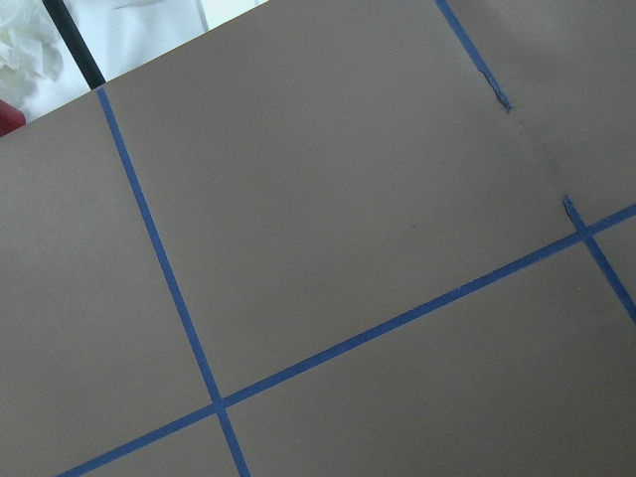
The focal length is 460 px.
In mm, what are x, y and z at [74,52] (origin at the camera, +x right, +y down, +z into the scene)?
(-317, -245, 597)

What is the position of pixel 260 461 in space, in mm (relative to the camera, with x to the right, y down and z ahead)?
(-57, 217, 454)

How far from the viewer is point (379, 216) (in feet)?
1.588

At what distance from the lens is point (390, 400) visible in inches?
17.65

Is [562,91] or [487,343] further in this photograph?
[562,91]

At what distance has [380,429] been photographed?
44.5 cm

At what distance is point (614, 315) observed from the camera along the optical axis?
434 millimetres

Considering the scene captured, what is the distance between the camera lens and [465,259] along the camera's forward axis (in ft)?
1.520

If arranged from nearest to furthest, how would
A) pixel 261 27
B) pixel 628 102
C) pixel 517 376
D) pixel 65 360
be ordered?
1. pixel 517 376
2. pixel 628 102
3. pixel 65 360
4. pixel 261 27

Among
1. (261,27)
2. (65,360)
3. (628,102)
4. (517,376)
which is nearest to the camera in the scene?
(517,376)

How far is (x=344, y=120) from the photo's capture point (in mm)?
510

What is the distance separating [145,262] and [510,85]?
1.437ft

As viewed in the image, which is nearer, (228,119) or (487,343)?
(487,343)

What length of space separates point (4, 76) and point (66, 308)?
1.335 ft

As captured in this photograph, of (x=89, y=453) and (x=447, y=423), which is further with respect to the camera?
(x=89, y=453)

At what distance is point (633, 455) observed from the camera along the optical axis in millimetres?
410

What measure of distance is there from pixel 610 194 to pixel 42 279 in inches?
24.12

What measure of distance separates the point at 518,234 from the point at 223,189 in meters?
0.314

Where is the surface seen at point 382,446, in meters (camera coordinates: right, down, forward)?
(0.061, 0.196, 0.442)

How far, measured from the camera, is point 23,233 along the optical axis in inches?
21.21

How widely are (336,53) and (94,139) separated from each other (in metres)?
0.302

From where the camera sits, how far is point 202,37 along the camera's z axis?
555 millimetres

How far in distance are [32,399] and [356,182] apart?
0.422 m
